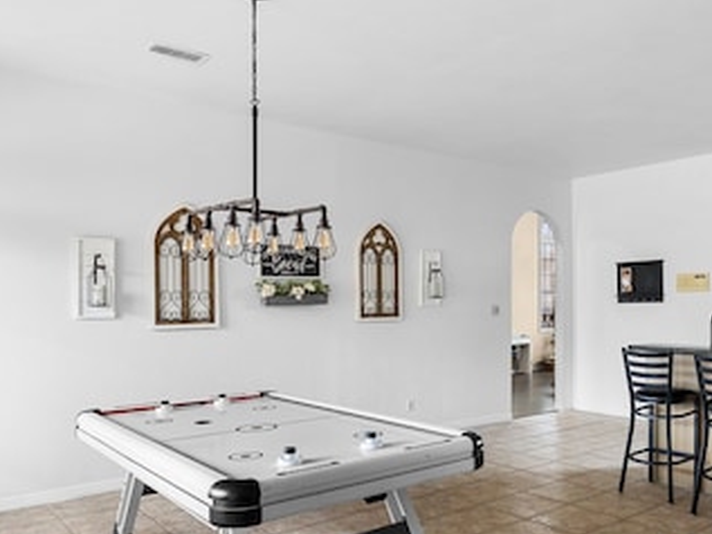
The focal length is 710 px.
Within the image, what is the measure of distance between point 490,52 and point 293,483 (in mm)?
2853

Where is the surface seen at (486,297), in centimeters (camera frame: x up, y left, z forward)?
(-32, -138, 730)

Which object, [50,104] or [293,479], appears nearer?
[293,479]

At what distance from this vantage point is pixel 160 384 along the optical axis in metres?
5.51

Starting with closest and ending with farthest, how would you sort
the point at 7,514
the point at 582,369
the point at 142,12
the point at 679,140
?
the point at 142,12
the point at 7,514
the point at 679,140
the point at 582,369

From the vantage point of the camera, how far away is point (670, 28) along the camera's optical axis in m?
3.72

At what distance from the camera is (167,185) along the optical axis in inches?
221

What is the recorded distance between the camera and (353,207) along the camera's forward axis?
652 centimetres

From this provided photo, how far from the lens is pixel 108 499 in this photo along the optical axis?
16.9 feet

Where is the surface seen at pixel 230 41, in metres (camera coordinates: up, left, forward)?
(1.28, 0.68, 4.32)

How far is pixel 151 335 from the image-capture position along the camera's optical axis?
5510mm

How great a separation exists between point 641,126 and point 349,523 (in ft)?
13.1

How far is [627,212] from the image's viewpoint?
7563 millimetres

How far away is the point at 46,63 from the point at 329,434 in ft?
10.1

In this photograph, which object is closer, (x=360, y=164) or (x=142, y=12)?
(x=142, y=12)

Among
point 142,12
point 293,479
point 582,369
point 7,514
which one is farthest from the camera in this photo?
point 582,369

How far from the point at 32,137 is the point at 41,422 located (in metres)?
1.89

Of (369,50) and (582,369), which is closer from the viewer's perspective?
(369,50)

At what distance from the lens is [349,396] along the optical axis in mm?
6376

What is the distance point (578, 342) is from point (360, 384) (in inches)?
118

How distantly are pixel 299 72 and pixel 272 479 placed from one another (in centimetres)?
300

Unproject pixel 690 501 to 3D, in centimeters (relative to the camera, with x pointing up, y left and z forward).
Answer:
(-156, -222, 438)

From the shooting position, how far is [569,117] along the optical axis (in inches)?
222
